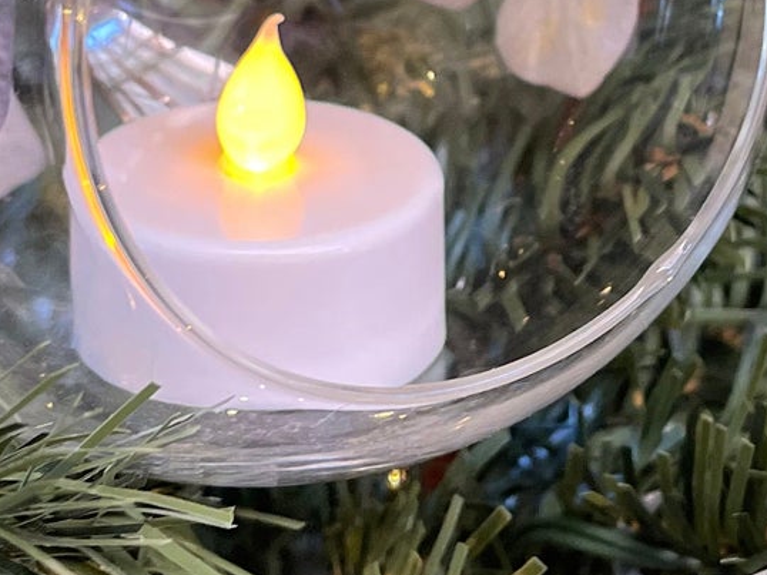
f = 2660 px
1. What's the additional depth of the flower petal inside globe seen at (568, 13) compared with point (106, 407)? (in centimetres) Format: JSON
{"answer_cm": 4.3}
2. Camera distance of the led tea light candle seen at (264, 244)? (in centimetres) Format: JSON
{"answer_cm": 26.3}
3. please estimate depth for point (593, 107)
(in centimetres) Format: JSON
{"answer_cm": 29.6}
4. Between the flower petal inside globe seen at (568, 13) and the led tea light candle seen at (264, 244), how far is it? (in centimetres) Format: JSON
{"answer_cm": 5.2}
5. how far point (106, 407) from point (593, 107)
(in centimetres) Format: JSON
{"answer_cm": 6.9}
